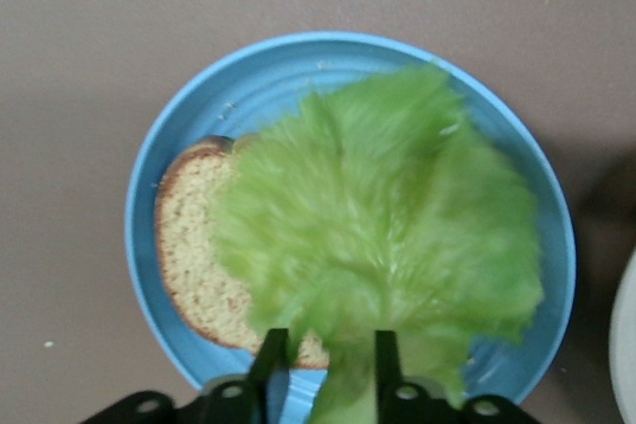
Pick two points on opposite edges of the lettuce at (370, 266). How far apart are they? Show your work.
True size: about 11.8 cm
Opposite edges: (247, 319), (534, 197)
Size in the image = sqrt((534 - 247)^2 + (319 - 197)^2) = 312 px
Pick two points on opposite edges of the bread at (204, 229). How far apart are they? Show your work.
True size: about 10.1 cm
Opposite edges: (198, 142), (213, 341)
Size in the image = sqrt((213 - 198)^2 + (341 - 142)^2) = 200 px
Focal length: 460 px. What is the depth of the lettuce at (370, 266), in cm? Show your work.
Distance from the camera = focal length * true size / size in the image = 460 * 11.8 / 312 = 17.4 cm
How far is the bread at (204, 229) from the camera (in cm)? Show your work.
Distance from the camera = focal length * true size / size in the image = 460 * 10.1 / 200 = 23.2 cm
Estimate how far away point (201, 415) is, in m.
0.110
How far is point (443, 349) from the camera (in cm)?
15.5
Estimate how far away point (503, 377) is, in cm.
20.7
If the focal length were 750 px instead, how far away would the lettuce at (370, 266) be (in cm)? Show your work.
Distance from the camera = focal length * true size / size in the image = 750 * 11.8 / 312 = 28.4 cm
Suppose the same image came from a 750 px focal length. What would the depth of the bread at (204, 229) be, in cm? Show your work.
Distance from the camera = focal length * true size / size in the image = 750 * 10.1 / 200 = 37.9 cm
